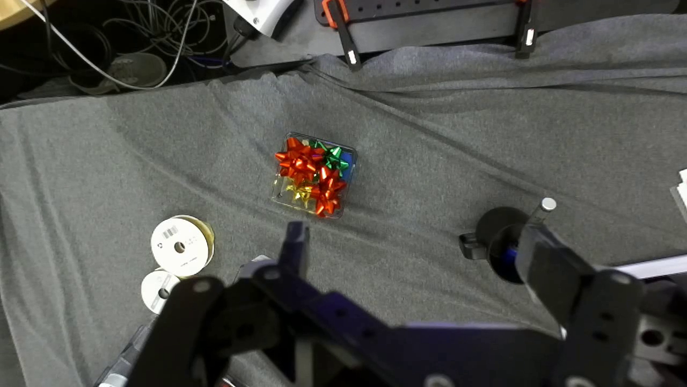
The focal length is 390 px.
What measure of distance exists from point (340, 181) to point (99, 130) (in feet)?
1.47

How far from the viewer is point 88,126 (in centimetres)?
68.8

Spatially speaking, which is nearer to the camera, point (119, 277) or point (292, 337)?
point (292, 337)

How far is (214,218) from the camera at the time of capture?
67.5 centimetres

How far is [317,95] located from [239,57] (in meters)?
0.14

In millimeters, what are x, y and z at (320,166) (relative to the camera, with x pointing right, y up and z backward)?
(-34, 39, -547)

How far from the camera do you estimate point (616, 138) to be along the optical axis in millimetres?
551

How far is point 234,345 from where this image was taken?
11.3 centimetres

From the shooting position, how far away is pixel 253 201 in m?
0.66

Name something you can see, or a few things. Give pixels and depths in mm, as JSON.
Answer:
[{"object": "ribbon spool", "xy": [172, 260], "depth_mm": 688}]

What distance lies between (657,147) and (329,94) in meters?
0.47

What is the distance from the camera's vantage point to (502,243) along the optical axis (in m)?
0.55

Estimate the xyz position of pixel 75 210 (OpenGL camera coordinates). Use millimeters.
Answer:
(-489, -29, -718)

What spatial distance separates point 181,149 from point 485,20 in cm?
51.6

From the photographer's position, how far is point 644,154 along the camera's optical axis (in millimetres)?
550

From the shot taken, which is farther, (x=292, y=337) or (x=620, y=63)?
(x=620, y=63)

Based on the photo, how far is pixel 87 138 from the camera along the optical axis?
69.2 centimetres
